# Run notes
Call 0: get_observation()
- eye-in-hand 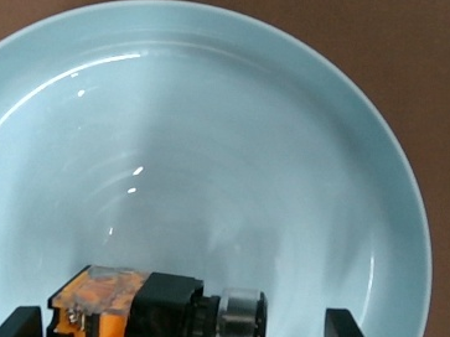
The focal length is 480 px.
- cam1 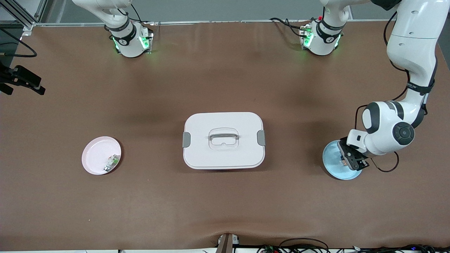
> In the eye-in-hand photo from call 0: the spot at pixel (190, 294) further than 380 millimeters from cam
no
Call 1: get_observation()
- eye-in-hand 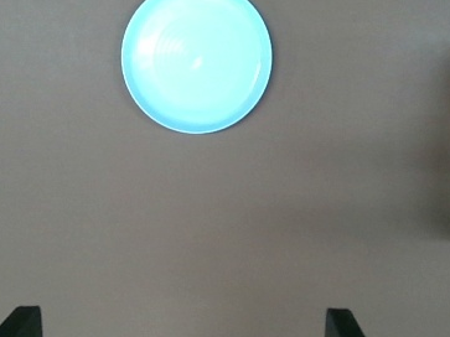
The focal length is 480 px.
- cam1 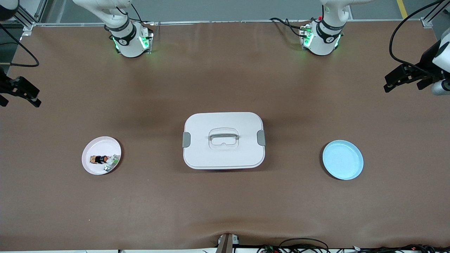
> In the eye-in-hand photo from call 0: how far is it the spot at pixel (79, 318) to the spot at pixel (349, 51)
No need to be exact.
approximately 128 millimeters
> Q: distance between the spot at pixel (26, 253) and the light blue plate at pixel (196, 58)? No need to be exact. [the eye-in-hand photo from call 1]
approximately 348 millimeters
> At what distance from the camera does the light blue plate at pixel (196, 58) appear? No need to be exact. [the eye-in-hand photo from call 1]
approximately 600 millimeters
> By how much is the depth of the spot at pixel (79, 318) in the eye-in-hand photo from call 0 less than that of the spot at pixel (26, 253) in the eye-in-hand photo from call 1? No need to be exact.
500 millimeters
